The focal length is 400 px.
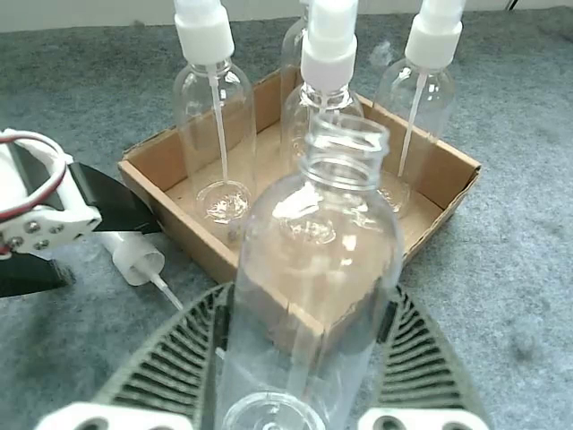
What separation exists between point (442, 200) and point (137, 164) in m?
0.194

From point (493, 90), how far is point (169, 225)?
0.311 meters

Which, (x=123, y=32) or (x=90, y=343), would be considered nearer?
(x=90, y=343)

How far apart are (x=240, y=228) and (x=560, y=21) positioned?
46.4cm

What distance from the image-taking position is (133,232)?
0.746ft

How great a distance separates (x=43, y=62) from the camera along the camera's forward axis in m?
0.355

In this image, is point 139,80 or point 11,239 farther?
point 139,80

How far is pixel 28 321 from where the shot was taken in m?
0.213

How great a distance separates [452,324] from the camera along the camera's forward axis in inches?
8.85

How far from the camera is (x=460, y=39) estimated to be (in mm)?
423

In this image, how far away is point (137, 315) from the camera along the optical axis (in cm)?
21.8

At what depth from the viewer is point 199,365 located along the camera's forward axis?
0.293ft

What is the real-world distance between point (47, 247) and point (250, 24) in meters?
0.330

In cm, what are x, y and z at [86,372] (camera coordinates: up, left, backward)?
(-7.7, 10.4, -19.9)

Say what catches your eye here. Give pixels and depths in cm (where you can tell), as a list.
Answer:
- clear bottle (313, 260)
- cardboard box (171, 184): 26.8 cm

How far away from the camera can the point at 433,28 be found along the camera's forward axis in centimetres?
17.5

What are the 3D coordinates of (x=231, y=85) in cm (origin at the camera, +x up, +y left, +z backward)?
(6.1, 3.1, -18.9)

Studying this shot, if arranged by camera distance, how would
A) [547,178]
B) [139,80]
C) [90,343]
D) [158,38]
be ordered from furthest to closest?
[158,38] > [139,80] > [547,178] > [90,343]
